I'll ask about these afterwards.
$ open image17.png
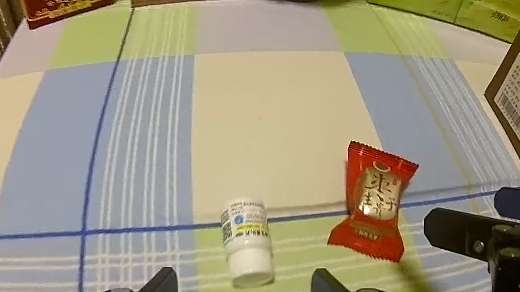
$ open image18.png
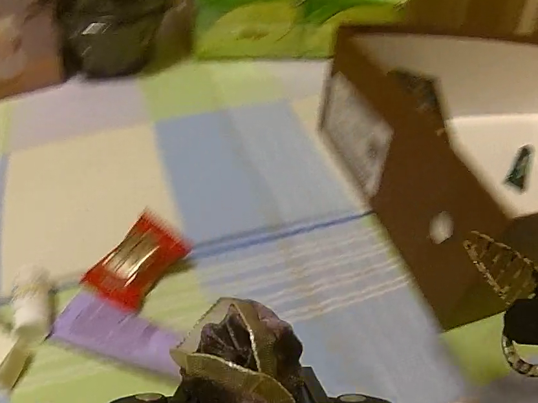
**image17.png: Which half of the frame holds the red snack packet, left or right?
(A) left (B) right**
B

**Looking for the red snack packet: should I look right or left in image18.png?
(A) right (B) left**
B

